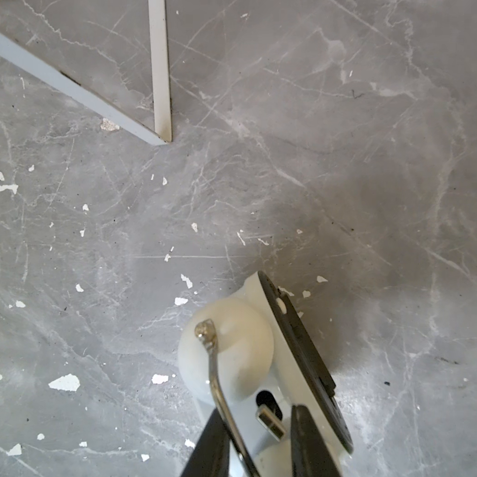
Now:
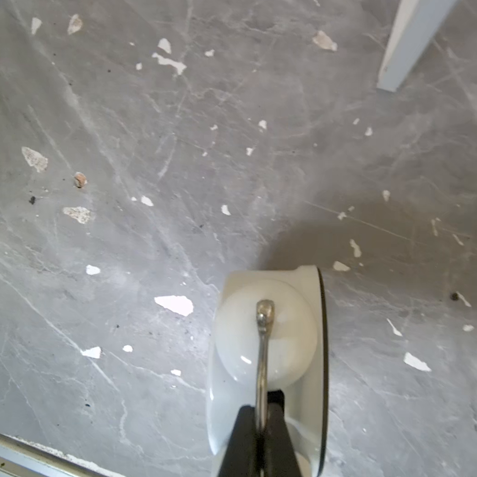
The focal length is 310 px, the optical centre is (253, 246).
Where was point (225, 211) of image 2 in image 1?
[79, 289]
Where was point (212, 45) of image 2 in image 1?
[32, 161]
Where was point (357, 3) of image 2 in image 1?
[124, 87]
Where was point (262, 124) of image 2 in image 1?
[85, 207]
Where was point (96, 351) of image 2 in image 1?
[17, 448]
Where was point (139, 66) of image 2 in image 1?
out of view
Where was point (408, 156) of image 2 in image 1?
[200, 189]
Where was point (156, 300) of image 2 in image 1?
[50, 385]
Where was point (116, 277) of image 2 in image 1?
[15, 377]
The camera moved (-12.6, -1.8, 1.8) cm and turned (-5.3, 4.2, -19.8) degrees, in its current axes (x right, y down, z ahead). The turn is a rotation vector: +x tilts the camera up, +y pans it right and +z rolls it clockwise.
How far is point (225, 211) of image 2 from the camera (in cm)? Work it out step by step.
In image 1: (79, 289)
Lens distortion: small
Corrected for the turn = (79, 289) rotated by (5.3, -4.2, 19.8) degrees = (48, 194)
Parallax in x = 48 - 225 = -177 px
Pixels from centre = 48 - 253 = -205 px
Depth = (focal length × move right - pixels from centre × move ahead) / parallax = (310 × (-12.6) - (-205) × 1.8) / (-177) = (-3906 - (-369)) / (-177) = -3537 / (-177) = 20.0 cm
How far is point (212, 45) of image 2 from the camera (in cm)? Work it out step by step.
In image 1: (32, 161)
Lens distortion: small, but non-square pixels can throw off triangulation
Depth ≈ 19.8 cm
